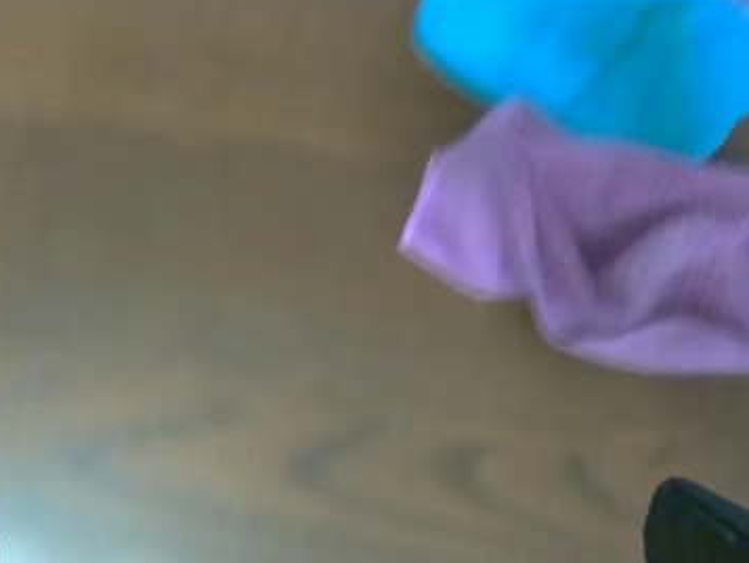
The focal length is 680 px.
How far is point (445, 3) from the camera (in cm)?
48.1
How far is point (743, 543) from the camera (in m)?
0.075
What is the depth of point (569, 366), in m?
0.439
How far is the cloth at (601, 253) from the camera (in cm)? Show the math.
Physical span ≈ 13.1 cm
Opposite edges: (574, 353), (631, 147)
Span in the image = √((631 − 574)² + (353 − 147)²) = 214 px
Depth = focal length × physical span ÷ span in the image = 680 × 13.1 ÷ 214 = 41.6 cm
